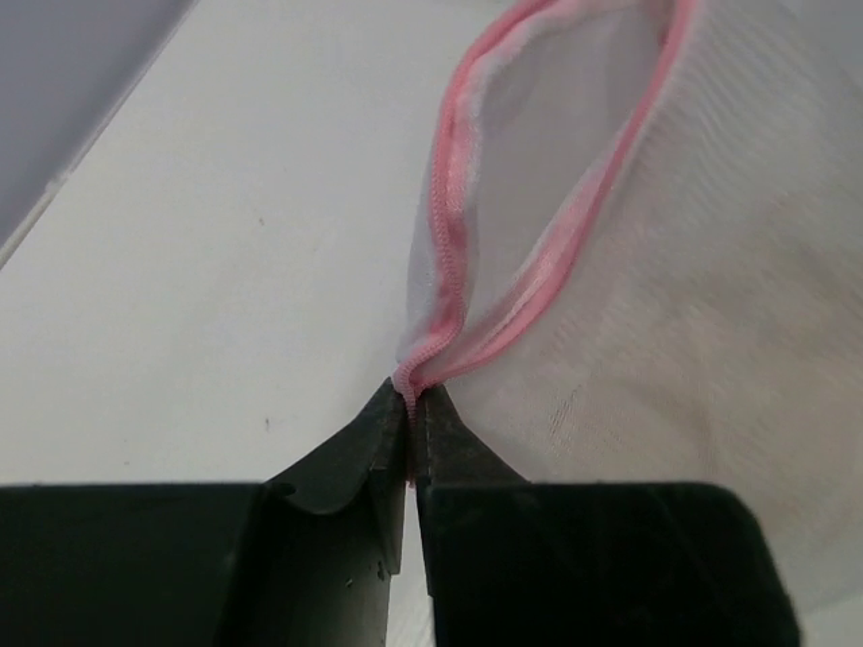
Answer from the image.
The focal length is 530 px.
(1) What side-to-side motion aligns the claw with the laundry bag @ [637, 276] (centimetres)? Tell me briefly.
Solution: Just about 11.7 cm right.
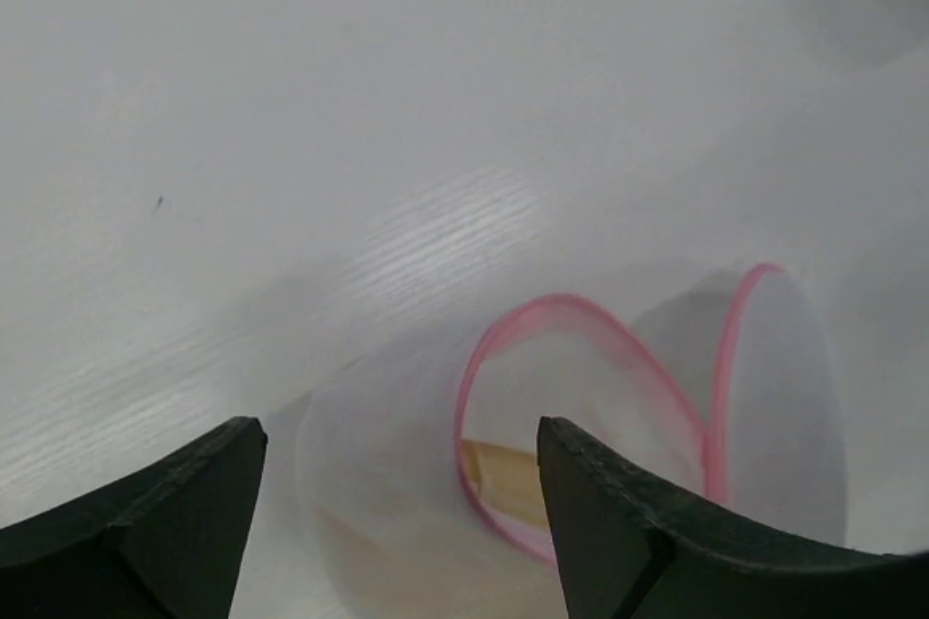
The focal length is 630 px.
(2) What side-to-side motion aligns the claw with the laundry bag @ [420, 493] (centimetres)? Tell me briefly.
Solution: Just about 0.5 cm right.
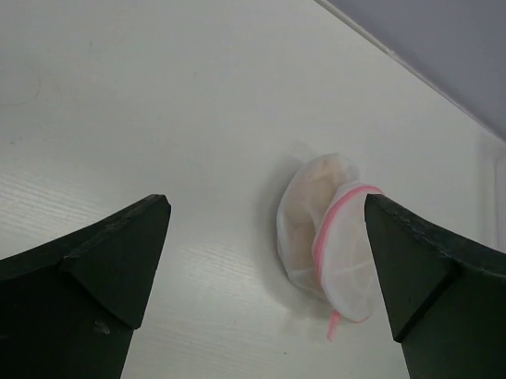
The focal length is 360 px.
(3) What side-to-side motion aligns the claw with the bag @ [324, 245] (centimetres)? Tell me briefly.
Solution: Just about 5.4 cm right.
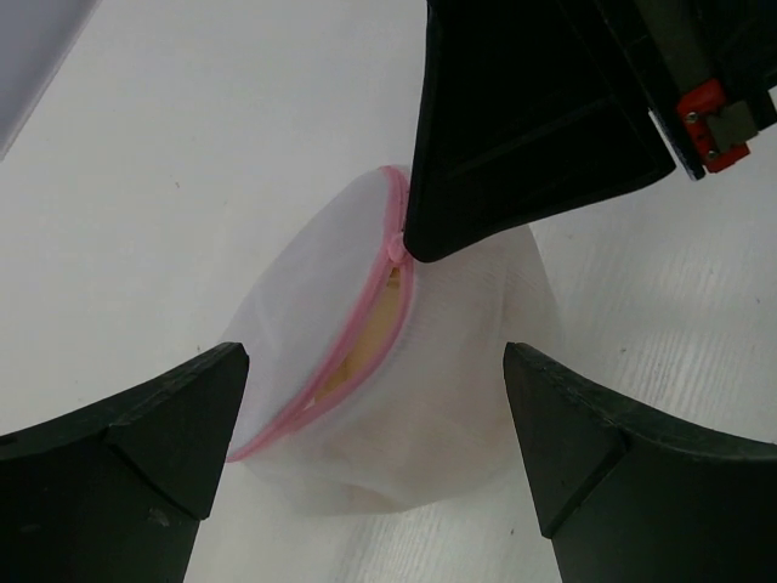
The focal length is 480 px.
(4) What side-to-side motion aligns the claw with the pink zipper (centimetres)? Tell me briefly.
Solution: Just about 3.0 cm left.
